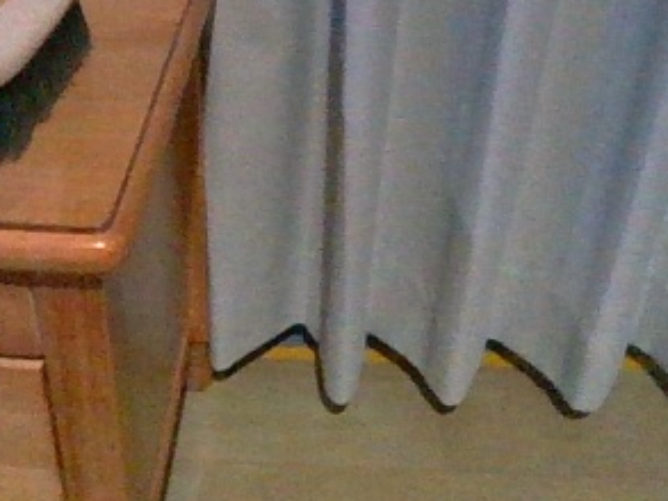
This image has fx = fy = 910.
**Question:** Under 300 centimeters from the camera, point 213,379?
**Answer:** yep

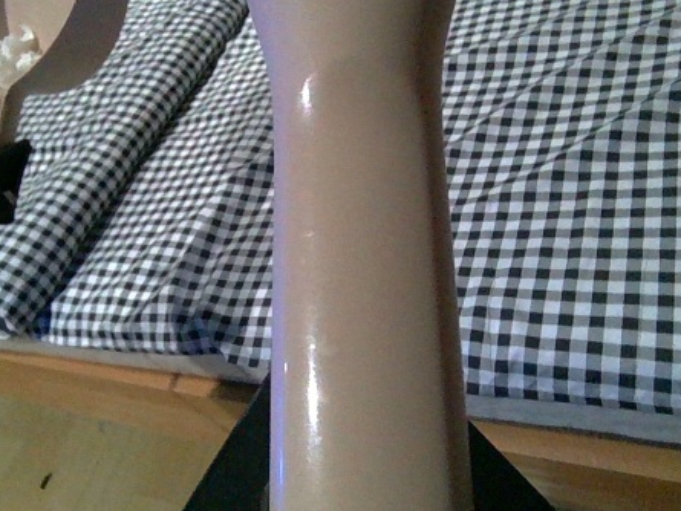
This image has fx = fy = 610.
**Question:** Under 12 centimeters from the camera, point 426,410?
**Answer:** yep

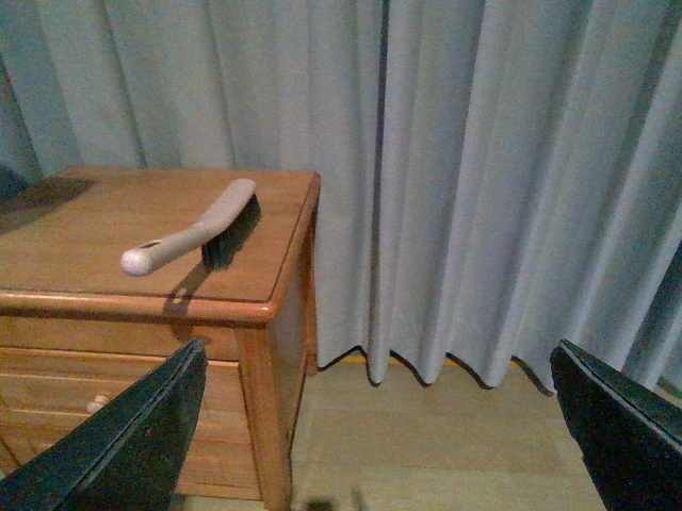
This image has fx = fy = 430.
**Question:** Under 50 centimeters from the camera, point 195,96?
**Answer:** nope

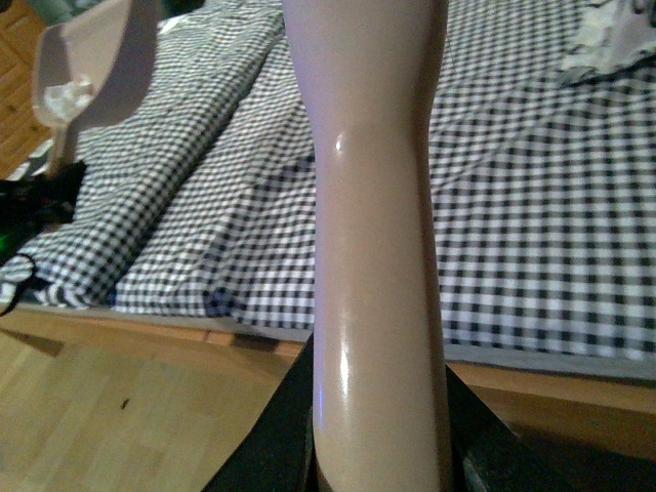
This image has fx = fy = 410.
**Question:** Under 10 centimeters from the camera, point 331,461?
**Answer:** yep

